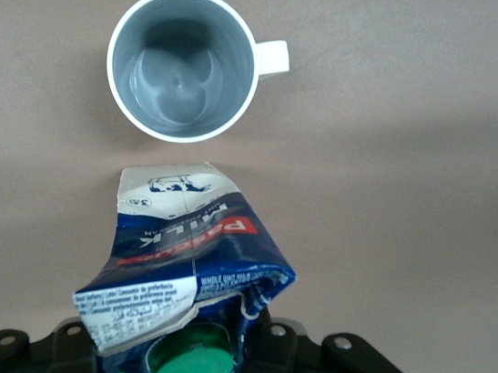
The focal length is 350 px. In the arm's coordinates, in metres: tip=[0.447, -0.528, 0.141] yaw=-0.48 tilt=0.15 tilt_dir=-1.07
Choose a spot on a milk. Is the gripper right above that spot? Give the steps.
Milk: pixel (188, 242)
Where the gripper would land: (187, 315)
Offset right in the picture ≈ 0.001 m
Offset up in the picture ≈ 0.047 m
Picture right, in the arm's axes = (cos(yaw), sin(yaw)) = (cos(-0.48), sin(-0.48)) = (0.887, -0.462)
Picture up, in the arm's axes = (-sin(yaw), cos(yaw)) = (0.462, 0.887)
Move = offset right × picture right + offset up × picture up = 0.001 × (0.887, -0.462) + 0.047 × (0.462, 0.887) = (0.023, 0.041) m
Goal = tip + move = (0.447, -0.528) + (0.023, 0.041) = (0.470, -0.487) m
Length of the move = √(0.023² + 0.041²) = 0.047 m
Lined up (within 0.02 m)? 0.047 ≥ 0.02, so no
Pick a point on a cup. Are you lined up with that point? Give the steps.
Cup: pixel (183, 65)
Where the gripper would land: (187, 315)
Offset right in the picture ≈ 0.009 m
Offset up in the picture ≈ 0.132 m
Picture right, in the arm's axes = (cos(yaw), sin(yaw)) = (cos(-0.48), sin(-0.48)) = (0.887, -0.462)
Picture up, in the arm's axes = (-sin(yaw), cos(yaw)) = (0.462, 0.887)
Move = offset right × picture right + offset up × picture up = 0.009 × (0.887, -0.462) + 0.132 × (0.462, 0.887) = (0.069, 0.113) m
Goal = tip + move = (0.447, -0.528) + (0.069, 0.113) = (0.516, -0.415) m
Length of the move = √(0.069² + 0.113²) = 0.132 m
Lined up (within 0.02 m)? 0.132 ≥ 0.02, so no
